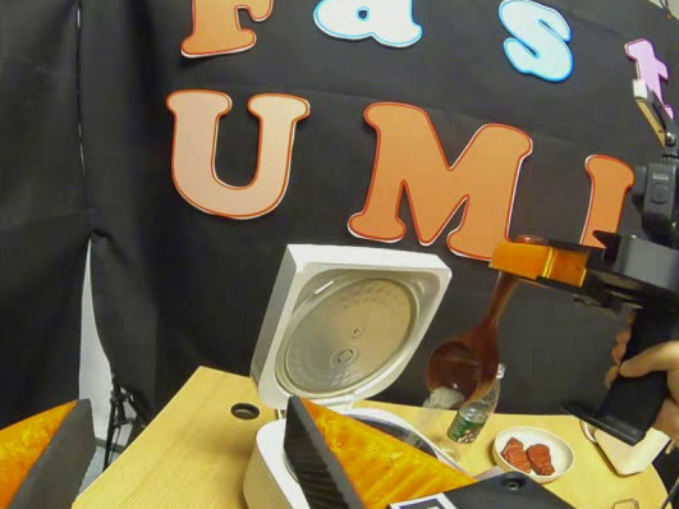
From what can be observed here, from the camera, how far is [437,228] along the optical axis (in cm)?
79.9

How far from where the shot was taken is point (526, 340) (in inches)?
32.80

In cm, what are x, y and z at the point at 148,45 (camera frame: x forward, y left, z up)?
(76.0, 40.1, 56.2)

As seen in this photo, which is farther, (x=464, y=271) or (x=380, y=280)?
(x=464, y=271)

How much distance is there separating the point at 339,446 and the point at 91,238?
0.94 metres

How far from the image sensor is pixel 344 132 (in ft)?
2.51

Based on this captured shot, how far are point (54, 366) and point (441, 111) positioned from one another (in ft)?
3.56

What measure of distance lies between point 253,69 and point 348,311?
2.008 feet

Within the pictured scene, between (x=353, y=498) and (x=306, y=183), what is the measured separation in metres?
0.73

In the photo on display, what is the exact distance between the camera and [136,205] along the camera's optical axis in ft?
2.75

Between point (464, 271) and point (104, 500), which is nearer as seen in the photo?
point (104, 500)

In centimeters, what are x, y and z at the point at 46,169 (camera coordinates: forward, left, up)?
(66.4, 59.0, 20.5)

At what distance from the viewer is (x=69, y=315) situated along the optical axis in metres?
0.81

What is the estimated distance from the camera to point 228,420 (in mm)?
667

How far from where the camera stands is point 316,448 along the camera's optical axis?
0.12m

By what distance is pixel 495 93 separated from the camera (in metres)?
0.77

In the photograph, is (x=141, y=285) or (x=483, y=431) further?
(x=141, y=285)
